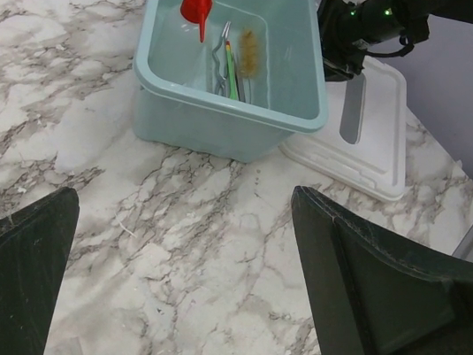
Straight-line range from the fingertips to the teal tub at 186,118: 27.3cm.
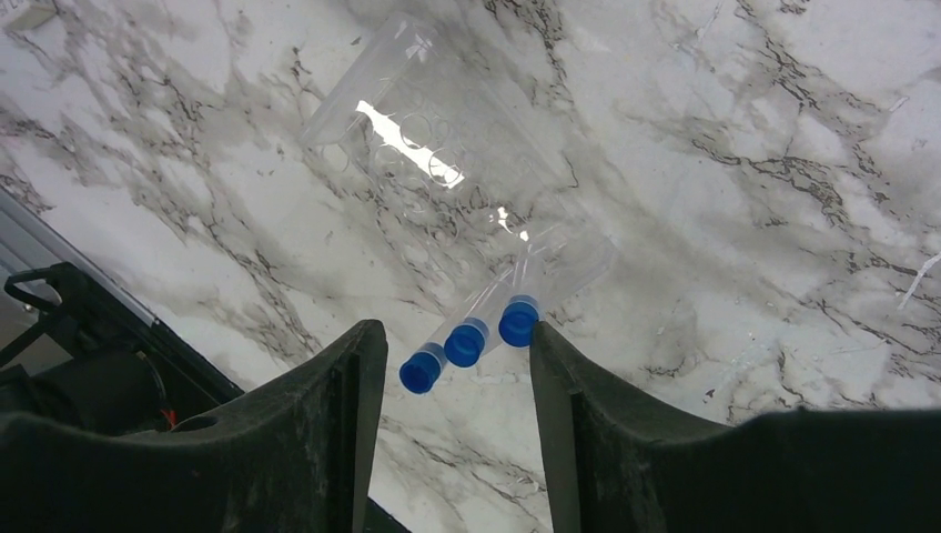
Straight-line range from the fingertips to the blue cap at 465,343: 1.9cm.
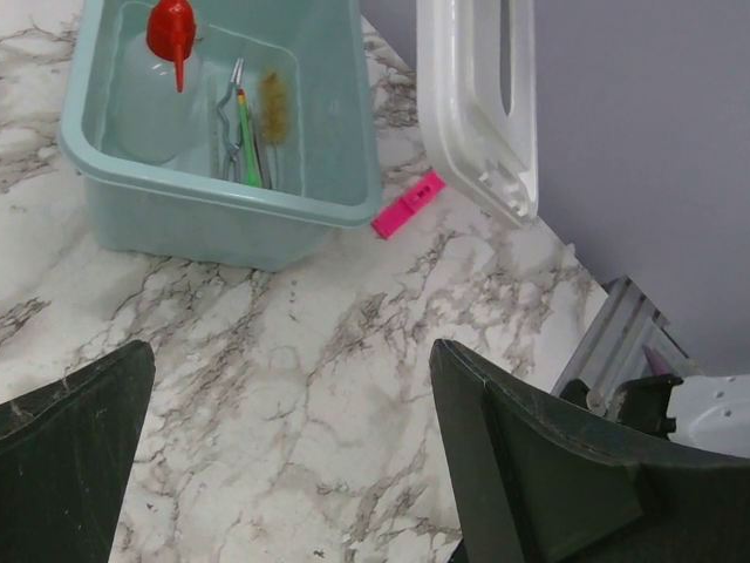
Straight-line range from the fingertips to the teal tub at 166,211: 23.0cm.
